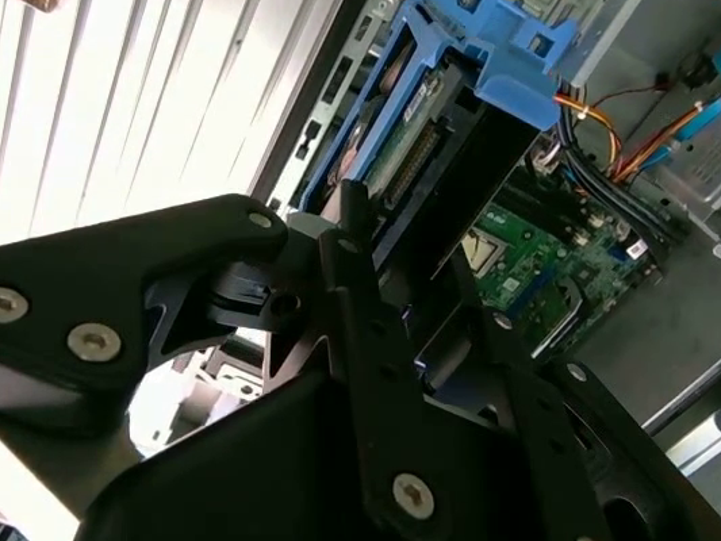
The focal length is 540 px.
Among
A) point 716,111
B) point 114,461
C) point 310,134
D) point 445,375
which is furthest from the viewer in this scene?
point 716,111

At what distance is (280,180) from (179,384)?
40.6cm

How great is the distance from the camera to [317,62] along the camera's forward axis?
0.277 metres

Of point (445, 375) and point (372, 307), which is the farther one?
point (445, 375)

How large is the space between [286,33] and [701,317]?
403 millimetres

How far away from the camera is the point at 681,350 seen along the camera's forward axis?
0.425m

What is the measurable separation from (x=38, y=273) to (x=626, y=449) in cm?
10.4

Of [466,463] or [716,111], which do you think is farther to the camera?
[716,111]

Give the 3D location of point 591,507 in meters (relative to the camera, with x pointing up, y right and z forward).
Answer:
(-0.034, 0.033, 0.077)

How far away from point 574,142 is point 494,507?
359 mm

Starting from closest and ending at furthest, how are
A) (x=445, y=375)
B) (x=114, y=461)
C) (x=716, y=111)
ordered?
1. (x=114, y=461)
2. (x=445, y=375)
3. (x=716, y=111)

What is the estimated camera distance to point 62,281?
0.074 metres

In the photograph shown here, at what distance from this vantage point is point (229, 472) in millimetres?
65

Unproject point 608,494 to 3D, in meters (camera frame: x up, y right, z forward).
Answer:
(-0.042, 0.046, 0.100)

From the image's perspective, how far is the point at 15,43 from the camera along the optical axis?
1.441 ft

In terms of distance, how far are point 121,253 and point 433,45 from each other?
0.338 feet

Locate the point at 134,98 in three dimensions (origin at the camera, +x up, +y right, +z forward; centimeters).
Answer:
(15.0, -19.6, 46.0)

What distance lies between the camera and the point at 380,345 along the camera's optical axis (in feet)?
0.288

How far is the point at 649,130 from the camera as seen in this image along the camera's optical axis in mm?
434

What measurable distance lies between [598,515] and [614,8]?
24.2cm

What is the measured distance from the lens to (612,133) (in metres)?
0.365

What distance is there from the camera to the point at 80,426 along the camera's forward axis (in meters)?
0.065

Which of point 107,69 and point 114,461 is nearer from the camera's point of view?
point 114,461
